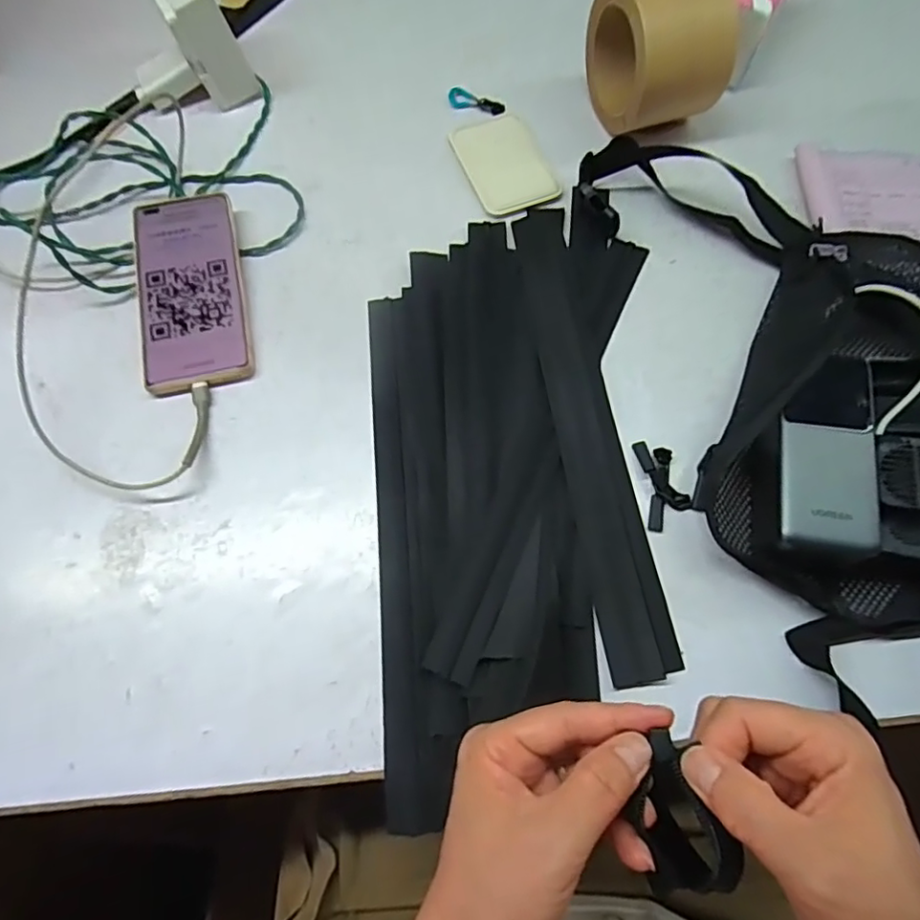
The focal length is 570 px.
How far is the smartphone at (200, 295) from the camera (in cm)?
44.0
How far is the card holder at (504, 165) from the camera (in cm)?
49.4
